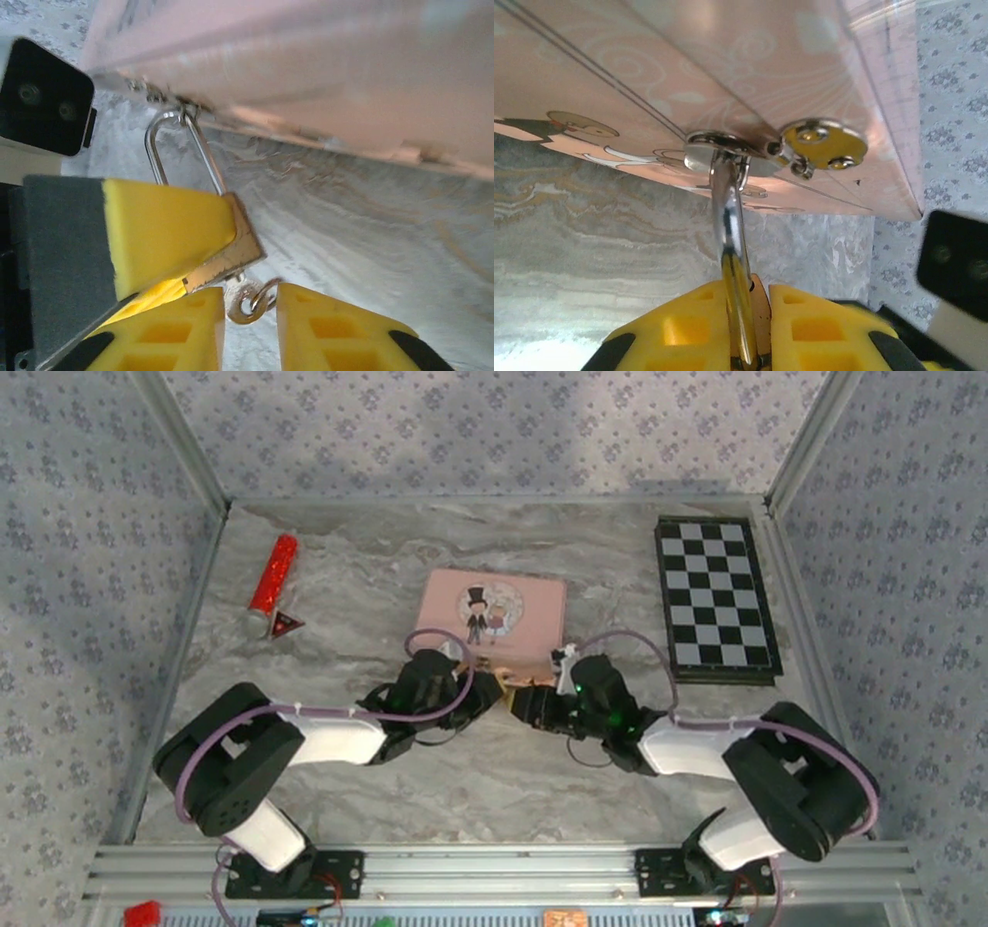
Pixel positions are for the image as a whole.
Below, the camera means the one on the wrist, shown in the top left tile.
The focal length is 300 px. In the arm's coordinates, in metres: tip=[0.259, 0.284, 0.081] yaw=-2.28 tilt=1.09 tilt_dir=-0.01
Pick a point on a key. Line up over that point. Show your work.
Key: at (245, 297)
Where the gripper would land: (264, 299)
Gap right in the picture ≈ -0.006 m
Gap up in the picture ≈ 0.001 m
Picture right, in the arm's axes = (cos(yaw), sin(yaw)) = (cos(-2.28), sin(-2.28)) = (-0.651, -0.759)
Picture up, in the arm's axes = (-sin(yaw), cos(yaw)) = (0.759, -0.651)
Move = gap right × picture right + gap up × picture up = -0.006 × (-0.651, -0.759) + 0.001 × (0.759, -0.651) = (0.005, 0.004) m
New position = tip + move = (0.259, 0.284) + (0.005, 0.004) = (0.264, 0.288) m
Distance to move = √(0.005² + 0.004²) = 0.006 m
Lined up to begin with (within 0.02 m)? 0.006 < 0.02, so yes
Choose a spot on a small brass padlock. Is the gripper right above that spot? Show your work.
Small brass padlock: at (235, 255)
Where the gripper would land: (264, 299)
Gap right in the picture ≈ -0.004 m
Gap up in the picture ≈ 0.014 m
Picture right, in the arm's axes = (cos(yaw), sin(yaw)) = (cos(-2.28), sin(-2.28)) = (-0.651, -0.759)
Picture up, in the arm's axes = (-sin(yaw), cos(yaw)) = (0.759, -0.651)
Move = gap right × picture right + gap up × picture up = -0.004 × (-0.651, -0.759) + 0.014 × (0.759, -0.651) = (0.013, -0.006) m
New position = tip + move = (0.259, 0.284) + (0.013, -0.006) = (0.272, 0.278) m
Distance to move = √(0.013² + (-0.006)²) = 0.014 m
Lined up (within 0.02 m)? 0.014 < 0.02, so yes
